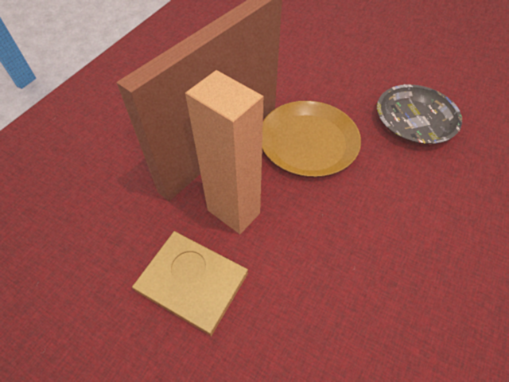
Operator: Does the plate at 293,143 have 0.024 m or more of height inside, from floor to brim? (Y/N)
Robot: N.
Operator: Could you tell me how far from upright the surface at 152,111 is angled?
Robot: 0°.
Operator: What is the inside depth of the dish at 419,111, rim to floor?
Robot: 0.016 m.
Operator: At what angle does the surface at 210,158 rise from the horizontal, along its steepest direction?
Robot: 90°.
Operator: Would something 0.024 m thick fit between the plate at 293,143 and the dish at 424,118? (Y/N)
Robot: Y.
